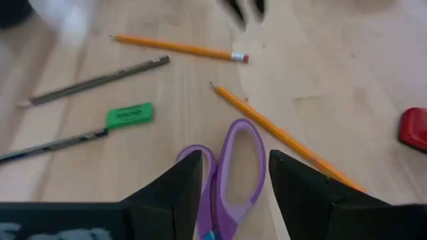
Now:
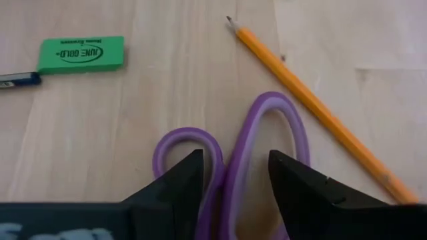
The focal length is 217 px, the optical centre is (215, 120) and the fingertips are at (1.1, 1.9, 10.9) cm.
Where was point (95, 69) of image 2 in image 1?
[137, 122]
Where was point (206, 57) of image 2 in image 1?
[199, 106]
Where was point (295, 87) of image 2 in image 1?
[253, 114]
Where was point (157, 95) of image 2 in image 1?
[173, 131]
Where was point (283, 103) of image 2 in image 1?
[247, 124]
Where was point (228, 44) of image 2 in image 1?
[212, 96]
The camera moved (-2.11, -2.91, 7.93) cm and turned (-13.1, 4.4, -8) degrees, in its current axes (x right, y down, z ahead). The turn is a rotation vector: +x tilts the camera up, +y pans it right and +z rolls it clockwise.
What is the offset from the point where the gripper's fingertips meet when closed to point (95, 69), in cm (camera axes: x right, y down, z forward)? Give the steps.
In image 1: (137, 122)
Lens distortion: small
Corrected for the turn = (137, 122) rotated by (13.1, -4.4, 8) degrees = (119, 58)
Disparity in x = 119 - 95 = 24 px
Pixels from centre = 119 - 215 = -96 px
Depth = (focal length * move right - pixels from centre * move ahead) / disparity = (217 * (-2.11) - (-96) * 7.93) / 24 = (-457.87 - (-761.28)) / 24 = 303.41 / 24 = 12.6 cm
Right of the camera = (x - centre x) * depth / focal length = (95 - 215) * 12.6 / 217 = -7.0 cm
Down from the camera = (y - centre y) * depth / focal length = (69 - 120) * 12.6 / 217 = -3.0 cm
From the fingertips = (right, down, depth) - fingertips = (-7.0, -3.0, 12.6) - (1.1, 1.9, 10.9) = (-8.1, -4.9, 1.7) cm
Would the fingertips close on that exact spot? no
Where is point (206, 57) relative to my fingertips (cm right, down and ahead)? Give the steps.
In image 1: (199, 106)
Lens distortion: small
Corrected for the turn = (199, 106) rotated by (13.1, -4.4, 8) degrees = (187, 51)
Disparity in x = 187 - 206 = -19 px
Pixels from centre = 187 - 215 = -28 px
Depth = (focal length * move right - pixels from centre * move ahead) / disparity = (217 * (-2.11) - (-28) * 7.93) / (-19) = (-457.87 - (-222.04)) / (-19) = -235.83 / (-19) = 12.4 cm
Right of the camera = (x - centre x) * depth / focal length = (206 - 215) * 12.4 / 217 = -0.5 cm
Down from the camera = (y - centre y) * depth / focal length = (57 - 120) * 12.4 / 217 = -3.6 cm
From the fingertips = (right, down, depth) - fingertips = (-0.5, -3.6, 12.4) - (1.1, 1.9, 10.9) = (-1.6, -5.5, 1.5) cm
Would the fingertips close on that exact spot? no
